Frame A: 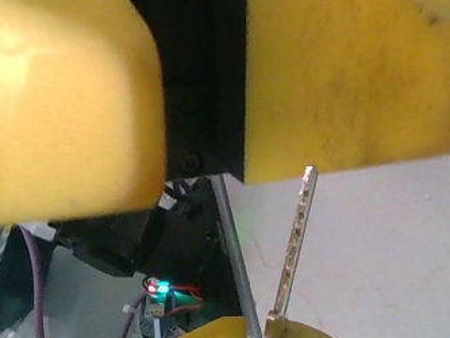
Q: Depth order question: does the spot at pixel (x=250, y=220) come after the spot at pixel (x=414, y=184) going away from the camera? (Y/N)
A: Y
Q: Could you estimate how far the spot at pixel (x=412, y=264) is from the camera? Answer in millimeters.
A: Roughly 329 mm from the viewpoint.
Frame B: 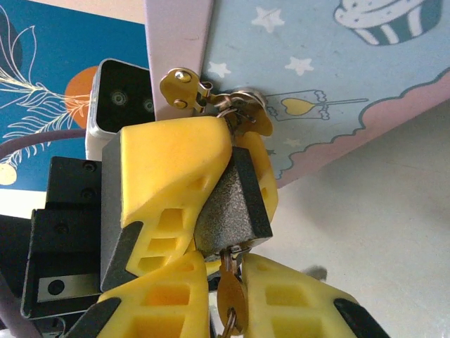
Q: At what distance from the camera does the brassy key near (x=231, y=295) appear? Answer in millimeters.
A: It's 76 mm away.
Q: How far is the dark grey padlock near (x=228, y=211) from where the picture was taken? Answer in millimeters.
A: It's about 77 mm away.
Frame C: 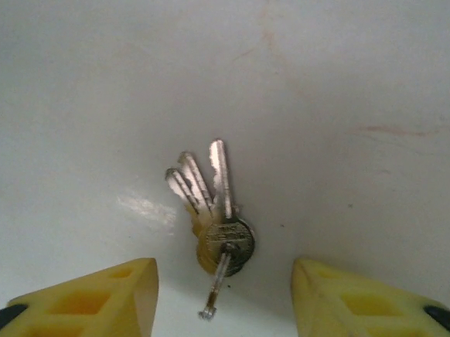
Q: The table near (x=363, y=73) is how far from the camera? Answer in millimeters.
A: I'd say 80 mm.
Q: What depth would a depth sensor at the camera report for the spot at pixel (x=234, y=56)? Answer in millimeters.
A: 88 mm from the camera.
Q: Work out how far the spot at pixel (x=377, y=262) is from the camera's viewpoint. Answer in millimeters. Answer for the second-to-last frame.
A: Roughly 127 mm.
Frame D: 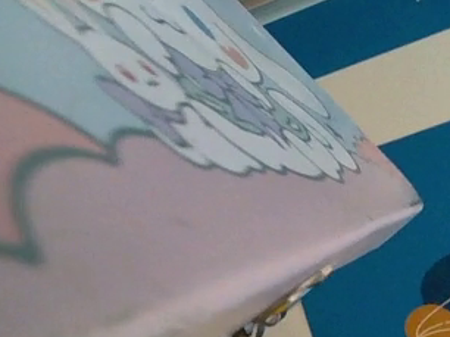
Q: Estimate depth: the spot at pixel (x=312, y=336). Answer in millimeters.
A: That's 669 mm.
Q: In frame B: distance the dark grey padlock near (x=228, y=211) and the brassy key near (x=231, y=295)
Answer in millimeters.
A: Somewhere around 24 mm.
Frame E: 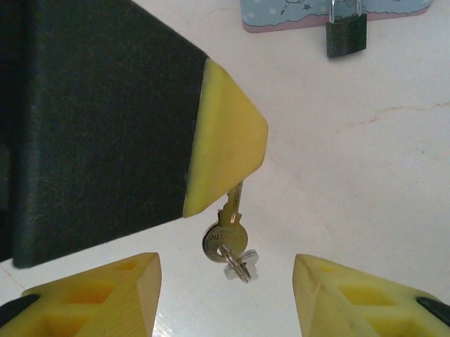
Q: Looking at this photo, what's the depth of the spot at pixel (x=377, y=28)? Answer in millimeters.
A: That's 250 mm.
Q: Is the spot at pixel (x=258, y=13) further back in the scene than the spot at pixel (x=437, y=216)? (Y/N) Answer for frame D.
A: Y
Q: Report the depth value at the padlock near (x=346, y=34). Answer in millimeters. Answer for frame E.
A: Roughly 229 mm from the viewpoint.
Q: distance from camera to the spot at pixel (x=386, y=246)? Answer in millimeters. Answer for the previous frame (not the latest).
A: Close to 679 mm.
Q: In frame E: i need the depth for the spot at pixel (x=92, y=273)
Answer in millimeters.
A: It's 76 mm away.
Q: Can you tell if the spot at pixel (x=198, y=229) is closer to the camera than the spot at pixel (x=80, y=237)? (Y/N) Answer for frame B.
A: Y
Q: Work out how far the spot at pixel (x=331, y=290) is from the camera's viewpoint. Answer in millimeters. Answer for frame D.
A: Looks like 679 mm.
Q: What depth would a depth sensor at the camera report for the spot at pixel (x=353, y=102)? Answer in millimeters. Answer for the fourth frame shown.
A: I'd estimate 737 mm.
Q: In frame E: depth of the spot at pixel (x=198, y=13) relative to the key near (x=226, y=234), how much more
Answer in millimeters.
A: The spot at pixel (x=198, y=13) sits 192 mm further back.
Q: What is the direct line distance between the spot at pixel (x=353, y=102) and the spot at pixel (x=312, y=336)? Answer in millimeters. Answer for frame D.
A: Around 293 mm, point to point.
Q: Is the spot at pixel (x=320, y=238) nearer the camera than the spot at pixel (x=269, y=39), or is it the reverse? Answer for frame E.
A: The spot at pixel (x=320, y=238), it seems.
